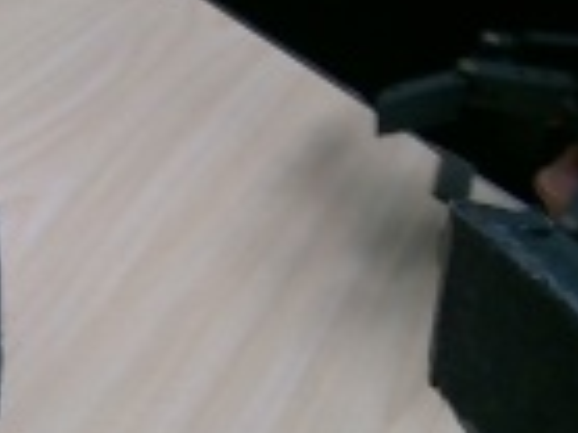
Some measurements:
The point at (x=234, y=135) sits 457 mm from the camera.
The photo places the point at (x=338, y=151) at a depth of 488 mm.
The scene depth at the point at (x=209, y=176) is 426 mm.
